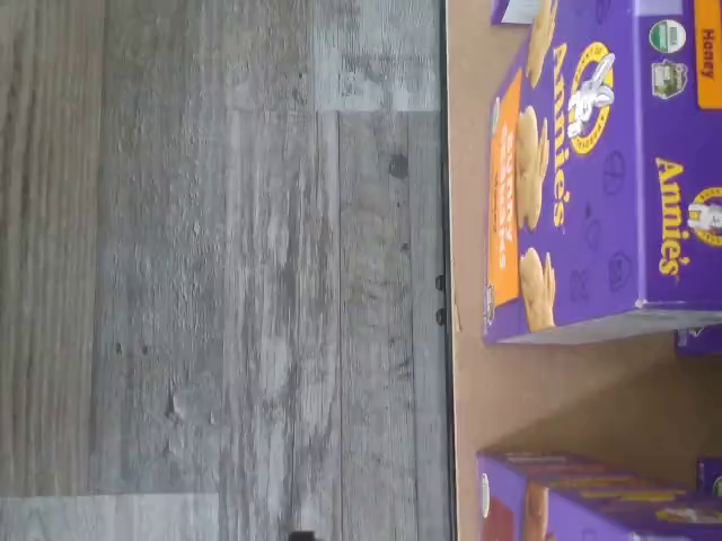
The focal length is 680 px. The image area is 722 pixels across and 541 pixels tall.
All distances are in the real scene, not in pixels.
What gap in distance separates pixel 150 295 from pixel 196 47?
167 millimetres

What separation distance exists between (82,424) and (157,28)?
0.858 ft

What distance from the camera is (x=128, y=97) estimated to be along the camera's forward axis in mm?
450

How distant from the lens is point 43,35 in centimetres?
45.3

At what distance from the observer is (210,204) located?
0.444 meters

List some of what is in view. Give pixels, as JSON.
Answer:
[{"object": "orange-band purple carton", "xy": [586, 191]}, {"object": "shelf board", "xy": [473, 383]}]

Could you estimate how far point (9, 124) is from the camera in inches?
17.58

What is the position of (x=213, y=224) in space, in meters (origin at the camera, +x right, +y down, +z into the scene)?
(-0.102, -0.038, 0.443)

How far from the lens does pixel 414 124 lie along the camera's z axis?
45.4cm

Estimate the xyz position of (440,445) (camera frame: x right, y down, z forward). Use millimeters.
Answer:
(44, 103, 432)

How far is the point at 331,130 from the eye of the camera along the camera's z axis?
45.2 centimetres

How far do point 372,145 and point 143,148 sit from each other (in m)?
0.150

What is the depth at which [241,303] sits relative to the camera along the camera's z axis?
43.8 centimetres

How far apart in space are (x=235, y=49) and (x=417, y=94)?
0.126 metres

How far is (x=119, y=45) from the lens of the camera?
0.454 metres
